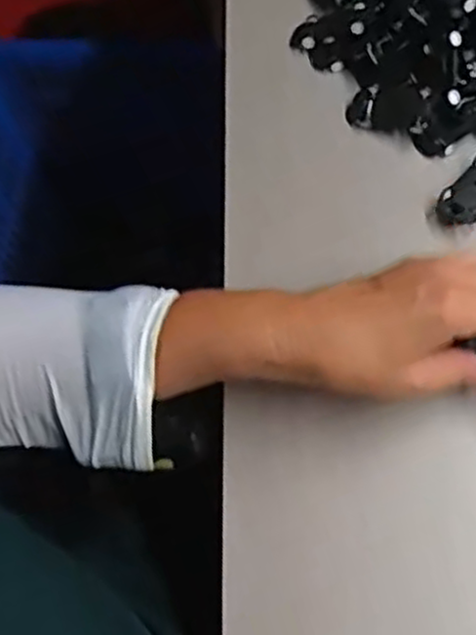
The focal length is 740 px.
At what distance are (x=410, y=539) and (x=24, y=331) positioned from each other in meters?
0.238

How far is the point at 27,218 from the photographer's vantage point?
158.8 cm

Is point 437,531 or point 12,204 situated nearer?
point 437,531

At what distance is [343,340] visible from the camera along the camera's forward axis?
0.371 meters

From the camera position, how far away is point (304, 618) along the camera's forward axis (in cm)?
40.2

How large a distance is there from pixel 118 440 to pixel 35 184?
3.870 feet

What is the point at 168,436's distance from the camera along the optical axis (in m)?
0.426

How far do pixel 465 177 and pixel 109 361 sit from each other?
267mm

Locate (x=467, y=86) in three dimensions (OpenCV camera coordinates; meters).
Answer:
(0.161, -0.162, 0.504)

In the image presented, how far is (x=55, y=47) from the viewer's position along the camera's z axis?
1173 mm

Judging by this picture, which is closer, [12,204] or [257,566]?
[257,566]

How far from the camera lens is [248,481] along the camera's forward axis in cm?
41.3

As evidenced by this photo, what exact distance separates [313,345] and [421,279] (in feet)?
0.218

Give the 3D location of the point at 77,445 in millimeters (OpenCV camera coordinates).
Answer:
(-87, 71, 430)

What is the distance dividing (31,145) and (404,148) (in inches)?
40.68

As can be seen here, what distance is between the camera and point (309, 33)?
1.915 feet

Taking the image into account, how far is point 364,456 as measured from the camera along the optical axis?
1.337 feet

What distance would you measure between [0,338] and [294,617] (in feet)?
0.714

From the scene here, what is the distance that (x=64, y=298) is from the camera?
0.428 m

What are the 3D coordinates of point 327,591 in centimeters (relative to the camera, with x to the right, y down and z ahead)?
(5.0, 15.0, 40.4)
